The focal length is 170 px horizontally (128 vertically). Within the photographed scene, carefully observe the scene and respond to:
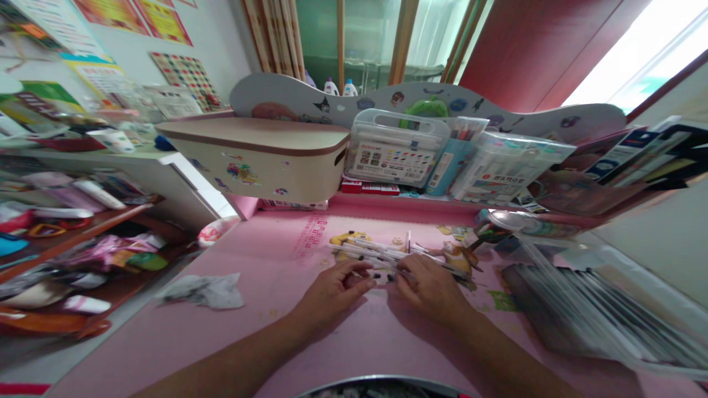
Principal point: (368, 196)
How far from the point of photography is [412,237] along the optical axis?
43.2 cm

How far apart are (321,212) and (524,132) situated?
510 mm

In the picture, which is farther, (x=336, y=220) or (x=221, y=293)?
(x=336, y=220)

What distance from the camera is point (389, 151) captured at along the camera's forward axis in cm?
30.6

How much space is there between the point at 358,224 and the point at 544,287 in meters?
0.372

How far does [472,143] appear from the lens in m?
0.284

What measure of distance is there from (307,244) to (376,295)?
194mm

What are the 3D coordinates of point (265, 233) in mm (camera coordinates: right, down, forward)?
(-244, 116, 406)

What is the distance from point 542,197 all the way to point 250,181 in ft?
1.726

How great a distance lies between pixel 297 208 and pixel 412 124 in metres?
0.402

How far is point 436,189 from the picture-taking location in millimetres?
356

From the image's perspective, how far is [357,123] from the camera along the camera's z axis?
28.4 cm

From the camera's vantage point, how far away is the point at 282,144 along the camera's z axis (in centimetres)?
21.4

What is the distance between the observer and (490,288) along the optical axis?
0.332 metres

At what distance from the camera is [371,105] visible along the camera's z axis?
317 mm

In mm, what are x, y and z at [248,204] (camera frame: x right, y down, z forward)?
(-295, 27, 423)

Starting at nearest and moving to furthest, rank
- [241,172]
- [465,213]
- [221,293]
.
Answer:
[241,172], [221,293], [465,213]

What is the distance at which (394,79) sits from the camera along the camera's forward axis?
6.237 ft

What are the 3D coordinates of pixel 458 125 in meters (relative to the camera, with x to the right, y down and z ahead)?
(0.144, -0.151, 0.275)

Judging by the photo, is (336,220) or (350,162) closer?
(350,162)

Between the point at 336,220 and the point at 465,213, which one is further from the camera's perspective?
the point at 465,213

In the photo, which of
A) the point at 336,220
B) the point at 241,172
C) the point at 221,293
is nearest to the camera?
the point at 241,172

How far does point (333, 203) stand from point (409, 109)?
1.196ft
